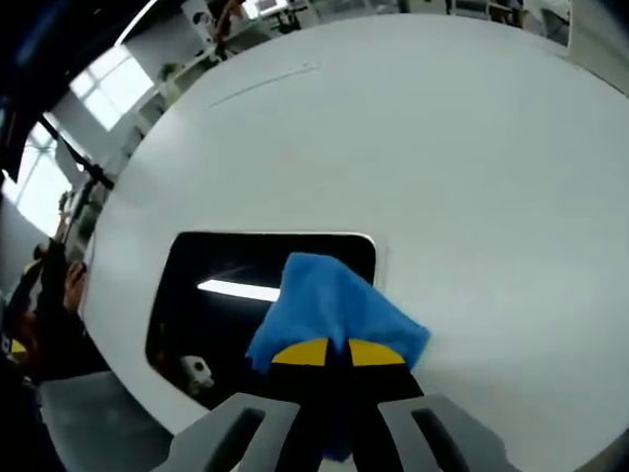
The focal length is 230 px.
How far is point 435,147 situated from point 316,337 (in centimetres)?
18.6

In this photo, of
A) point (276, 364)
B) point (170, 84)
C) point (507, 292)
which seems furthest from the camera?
point (170, 84)

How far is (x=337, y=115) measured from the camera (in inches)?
9.64

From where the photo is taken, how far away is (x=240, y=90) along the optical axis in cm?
42.7

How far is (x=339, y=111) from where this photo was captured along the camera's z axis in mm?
246

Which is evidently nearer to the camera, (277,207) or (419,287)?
(419,287)

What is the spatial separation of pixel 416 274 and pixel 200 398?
0.20m

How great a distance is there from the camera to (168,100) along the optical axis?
9.102 ft

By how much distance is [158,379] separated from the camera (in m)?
0.17

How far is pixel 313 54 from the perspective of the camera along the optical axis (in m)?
0.41

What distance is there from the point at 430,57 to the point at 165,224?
50.2cm

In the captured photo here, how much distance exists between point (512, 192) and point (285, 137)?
0.25 m

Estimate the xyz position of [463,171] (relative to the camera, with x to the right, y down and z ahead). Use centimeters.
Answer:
(12.4, -5.5, 15.7)

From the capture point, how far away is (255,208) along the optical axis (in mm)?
214

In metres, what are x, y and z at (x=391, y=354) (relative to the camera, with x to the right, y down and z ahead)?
(0.034, 0.053, 0.087)

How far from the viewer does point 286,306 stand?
13.0 cm

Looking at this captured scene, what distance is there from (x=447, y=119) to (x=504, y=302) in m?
0.19

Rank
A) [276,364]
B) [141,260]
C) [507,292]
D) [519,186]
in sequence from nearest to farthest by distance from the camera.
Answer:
1. [276,364]
2. [507,292]
3. [519,186]
4. [141,260]

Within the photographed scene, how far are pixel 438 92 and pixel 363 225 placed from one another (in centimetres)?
21.5

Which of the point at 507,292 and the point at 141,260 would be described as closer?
the point at 507,292

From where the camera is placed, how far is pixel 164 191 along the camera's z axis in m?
0.32

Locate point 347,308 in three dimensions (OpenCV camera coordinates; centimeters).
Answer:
(1.7, 3.9, 11.6)

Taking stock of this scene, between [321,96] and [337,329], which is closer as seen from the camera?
[337,329]
